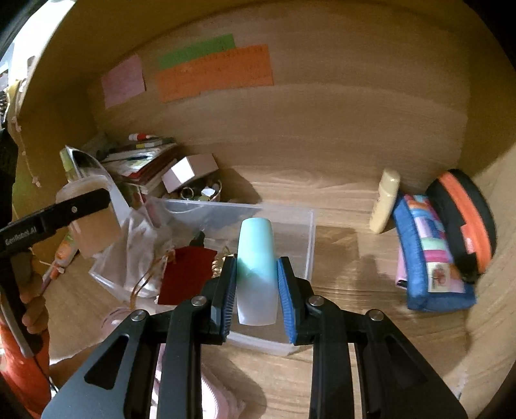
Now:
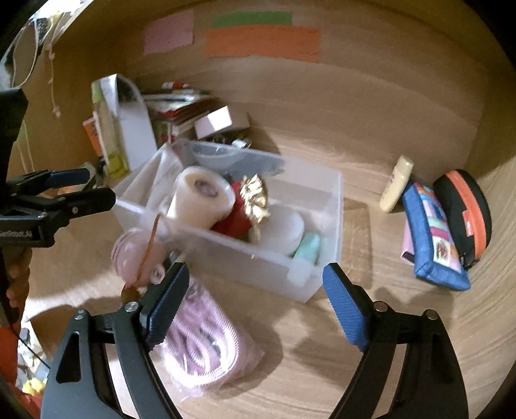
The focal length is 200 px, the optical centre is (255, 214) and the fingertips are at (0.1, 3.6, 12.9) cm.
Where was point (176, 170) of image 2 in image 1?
[144, 235]
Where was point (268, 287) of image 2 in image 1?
[252, 345]
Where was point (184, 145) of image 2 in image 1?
[156, 203]
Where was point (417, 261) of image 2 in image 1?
[410, 295]
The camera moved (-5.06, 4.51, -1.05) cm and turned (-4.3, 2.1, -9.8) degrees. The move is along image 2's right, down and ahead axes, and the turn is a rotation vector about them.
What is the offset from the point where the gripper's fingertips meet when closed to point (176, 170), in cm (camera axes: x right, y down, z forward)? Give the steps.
In image 1: (144, 235)
Lens distortion: too large to triangulate
Depth ≈ 24.5 cm
Right of the camera ≈ -10.4 cm
Down from the camera ≈ -5.9 cm
Offset = (right, down, depth) - fingertips = (-10.4, -5.9, 24.5) - (0.1, 3.6, 12.9) = (-10.5, -9.5, 11.6) cm
Between the fingers? no
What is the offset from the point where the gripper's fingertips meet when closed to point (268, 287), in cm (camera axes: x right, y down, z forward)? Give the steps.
In image 1: (252, 345)
Lens distortion: too large to triangulate
Depth ≈ 19.1 cm
Right of the camera ≈ 1.4 cm
Down from the camera ≈ 7.3 cm
Offset = (right, down, depth) - fingertips = (1.4, 7.3, 19.1) - (0.1, 3.6, 12.9) = (1.3, 3.7, 6.2) cm
Between the fingers? no
